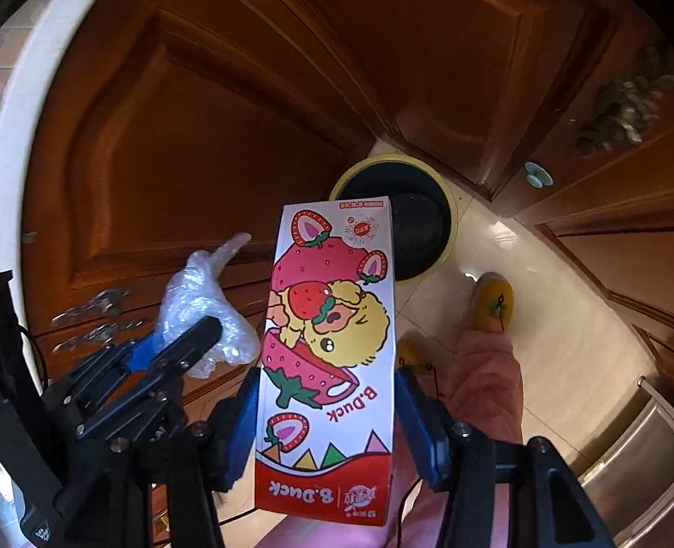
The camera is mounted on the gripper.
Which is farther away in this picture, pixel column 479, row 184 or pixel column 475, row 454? pixel column 479, row 184
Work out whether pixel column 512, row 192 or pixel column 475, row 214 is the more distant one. pixel column 475, row 214
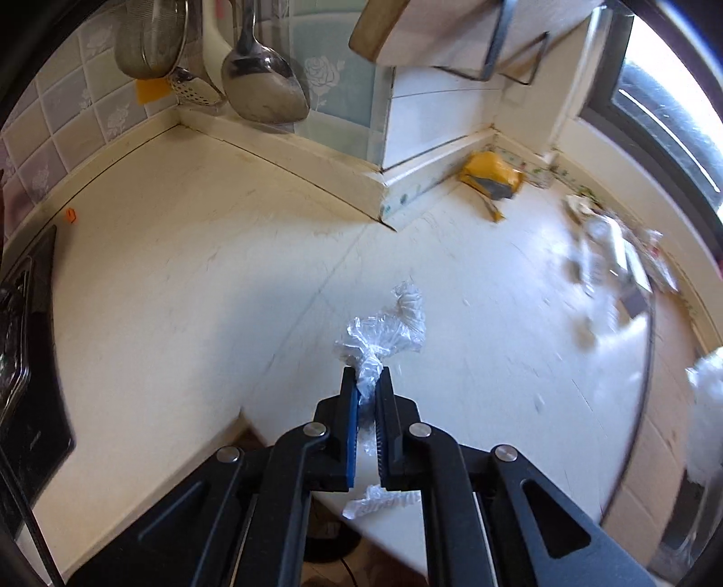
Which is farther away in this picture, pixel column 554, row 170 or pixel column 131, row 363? pixel column 554, row 170
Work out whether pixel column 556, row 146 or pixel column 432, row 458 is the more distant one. pixel column 556, row 146
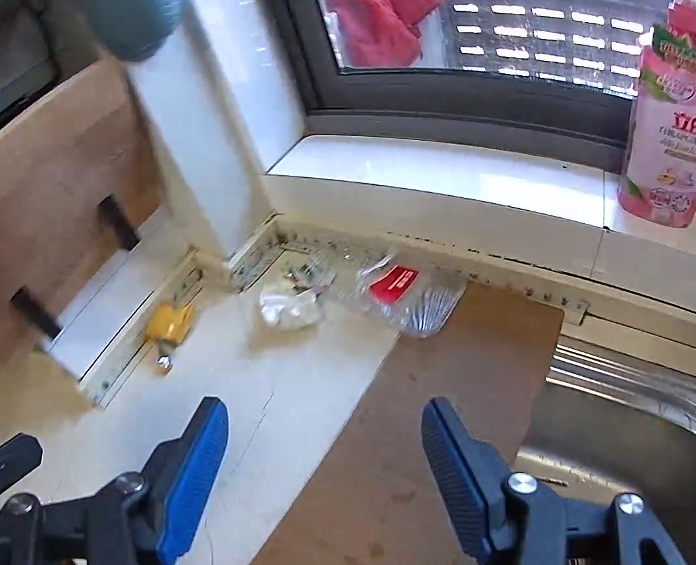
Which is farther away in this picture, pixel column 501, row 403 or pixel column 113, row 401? pixel column 113, row 401
